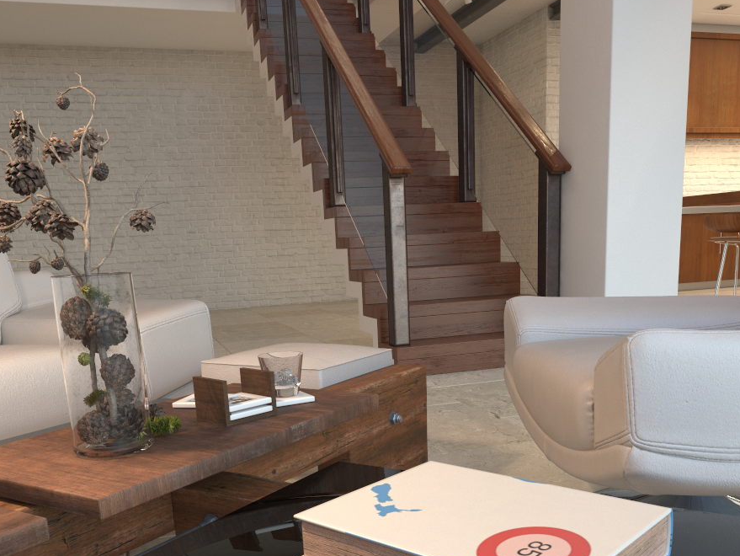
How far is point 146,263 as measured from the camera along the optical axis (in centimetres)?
866

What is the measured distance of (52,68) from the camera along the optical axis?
27.4ft

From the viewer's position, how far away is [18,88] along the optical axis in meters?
8.24

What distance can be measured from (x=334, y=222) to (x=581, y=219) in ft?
5.08

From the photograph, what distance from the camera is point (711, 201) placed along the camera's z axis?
5353mm

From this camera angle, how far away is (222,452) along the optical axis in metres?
1.11

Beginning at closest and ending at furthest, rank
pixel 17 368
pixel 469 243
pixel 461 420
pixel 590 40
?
pixel 17 368 → pixel 461 420 → pixel 590 40 → pixel 469 243

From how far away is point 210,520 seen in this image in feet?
3.77

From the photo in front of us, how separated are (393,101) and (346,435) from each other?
4.77 metres

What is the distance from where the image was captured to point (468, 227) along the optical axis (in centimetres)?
498

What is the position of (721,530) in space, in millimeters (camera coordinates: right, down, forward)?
(412, 291, 819)

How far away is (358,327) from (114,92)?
167 inches

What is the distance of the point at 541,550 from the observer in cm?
66

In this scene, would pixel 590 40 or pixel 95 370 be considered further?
pixel 590 40

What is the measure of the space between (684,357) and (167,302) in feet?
6.27

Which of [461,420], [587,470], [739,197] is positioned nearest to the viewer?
[587,470]

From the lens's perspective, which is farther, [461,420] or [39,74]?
[39,74]

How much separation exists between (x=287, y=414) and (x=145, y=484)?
410mm

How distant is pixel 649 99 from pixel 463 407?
6.01ft

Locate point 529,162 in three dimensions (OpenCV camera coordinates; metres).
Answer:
(0.90, -0.63, 4.31)

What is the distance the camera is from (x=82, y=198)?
845 cm

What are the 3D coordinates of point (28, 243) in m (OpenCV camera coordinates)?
(-3.74, -0.35, 8.27)

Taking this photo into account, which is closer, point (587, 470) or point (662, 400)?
point (662, 400)
